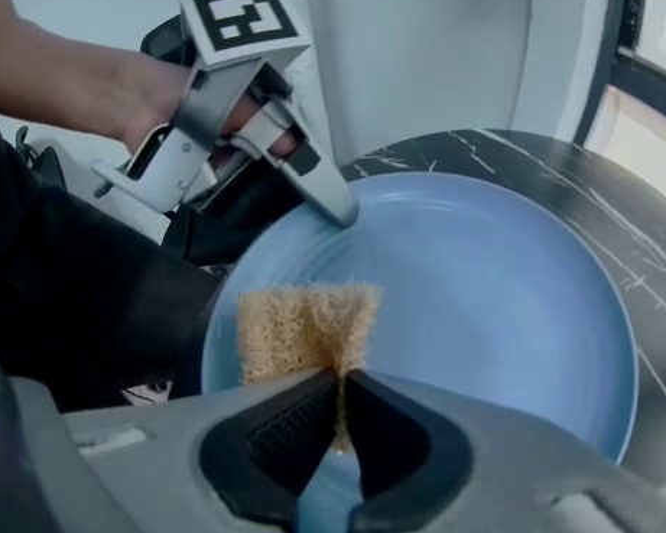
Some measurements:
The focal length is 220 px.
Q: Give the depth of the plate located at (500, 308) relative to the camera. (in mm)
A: Approximately 121 mm.
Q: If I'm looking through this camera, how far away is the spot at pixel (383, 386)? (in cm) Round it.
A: That's 8 cm.
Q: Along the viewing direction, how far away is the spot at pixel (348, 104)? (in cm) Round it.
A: Maybe 76 cm.
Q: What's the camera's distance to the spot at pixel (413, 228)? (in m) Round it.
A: The camera is 0.16 m from the spot at pixel (413, 228).
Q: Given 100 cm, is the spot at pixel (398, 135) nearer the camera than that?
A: Yes
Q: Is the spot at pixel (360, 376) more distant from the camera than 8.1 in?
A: No
